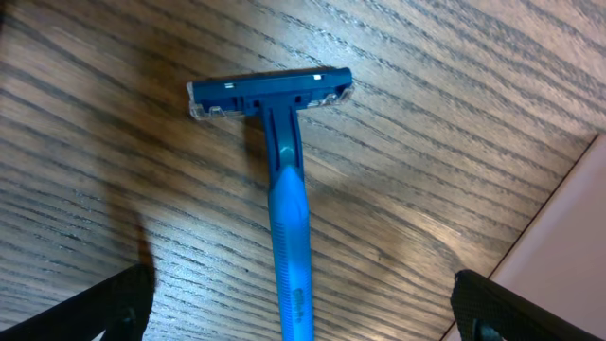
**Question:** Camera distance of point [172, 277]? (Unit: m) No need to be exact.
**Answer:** About 0.10 meters

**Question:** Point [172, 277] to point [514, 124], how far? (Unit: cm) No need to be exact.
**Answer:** About 13 centimeters

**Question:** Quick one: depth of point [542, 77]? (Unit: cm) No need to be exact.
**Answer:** About 11 centimeters

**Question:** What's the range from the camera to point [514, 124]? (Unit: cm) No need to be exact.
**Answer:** About 11 centimeters

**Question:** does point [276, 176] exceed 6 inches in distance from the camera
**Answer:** No

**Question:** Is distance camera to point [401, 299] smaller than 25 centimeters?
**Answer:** Yes

